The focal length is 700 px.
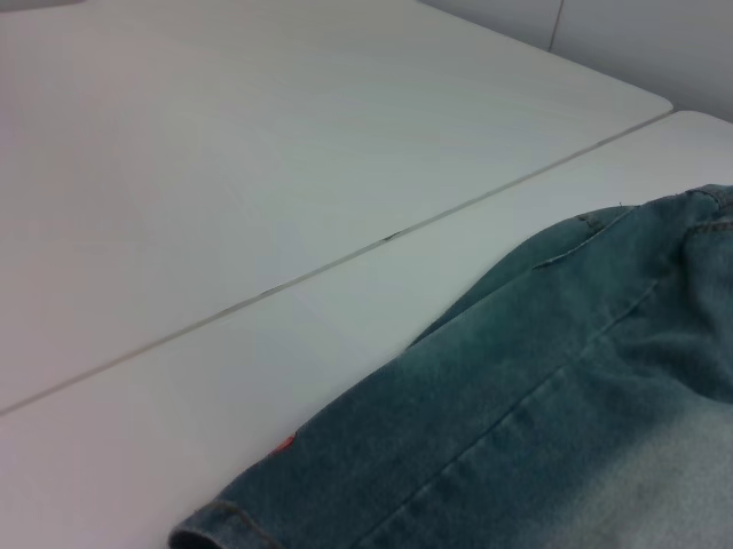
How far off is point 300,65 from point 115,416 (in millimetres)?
520

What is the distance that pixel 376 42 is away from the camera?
33.58 inches

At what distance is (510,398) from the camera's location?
35.0 cm

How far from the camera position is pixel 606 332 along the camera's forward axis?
1.296 ft

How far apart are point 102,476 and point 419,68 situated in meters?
0.611

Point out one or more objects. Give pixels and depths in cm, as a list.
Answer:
- denim (551, 424): 34.1 cm

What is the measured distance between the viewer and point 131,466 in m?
0.322

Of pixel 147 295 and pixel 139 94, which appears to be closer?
pixel 147 295

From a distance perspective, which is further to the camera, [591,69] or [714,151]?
[591,69]

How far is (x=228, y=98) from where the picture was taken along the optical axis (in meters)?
0.672

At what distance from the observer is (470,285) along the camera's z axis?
46.6 cm

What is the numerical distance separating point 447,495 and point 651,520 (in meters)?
0.084

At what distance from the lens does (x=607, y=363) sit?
0.377 metres

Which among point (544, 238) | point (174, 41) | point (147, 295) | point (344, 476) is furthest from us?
point (174, 41)

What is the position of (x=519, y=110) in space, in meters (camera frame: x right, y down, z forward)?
(0.165, -0.175, 0.724)

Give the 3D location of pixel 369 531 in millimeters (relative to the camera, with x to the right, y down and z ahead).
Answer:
(4, 102, 282)

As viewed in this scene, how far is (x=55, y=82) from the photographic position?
25.89 inches

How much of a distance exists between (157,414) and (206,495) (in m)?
0.056
